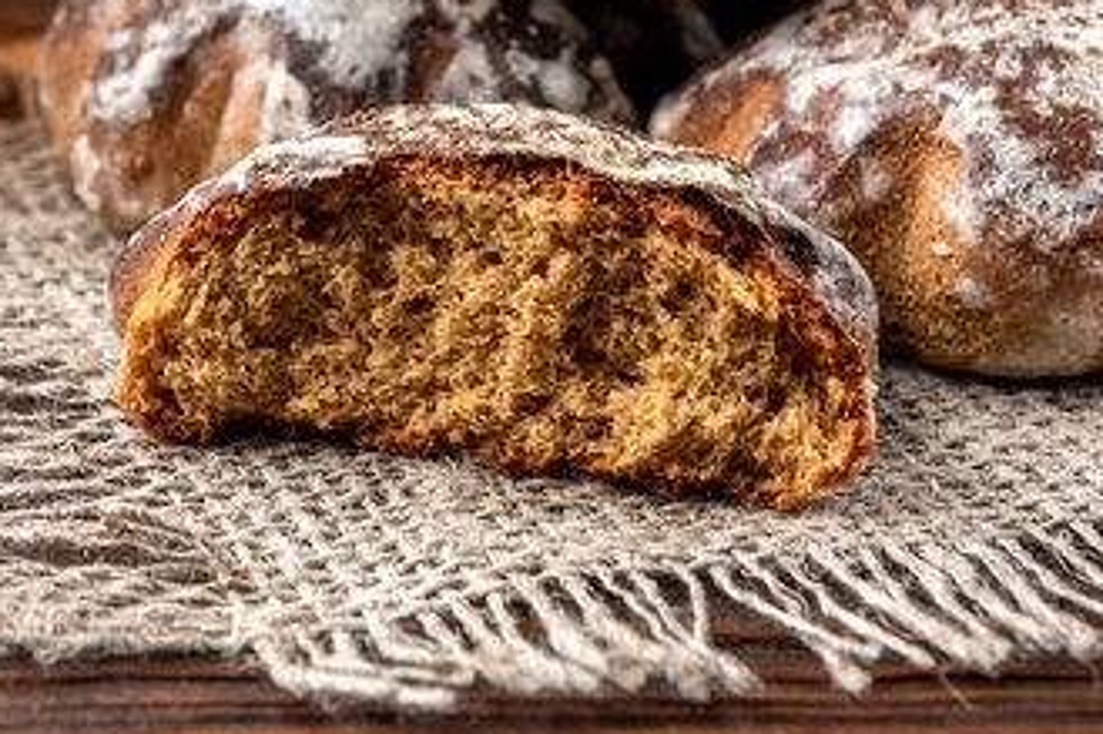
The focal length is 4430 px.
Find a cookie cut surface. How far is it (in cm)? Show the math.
Pixel: (507, 310)
Edge pixels: (119, 263), (869, 350)
Size in pixels = sqrt((869 - 119)^2 + (350 - 263)^2) = 755 px
Actual size: about 7.2 cm
Distance = focal length * actual size / size in pixels = 4430 * 7.2 / 755 = 42.2 cm
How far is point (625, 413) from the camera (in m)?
0.419
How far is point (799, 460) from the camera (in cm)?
41.4
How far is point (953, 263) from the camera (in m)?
0.434
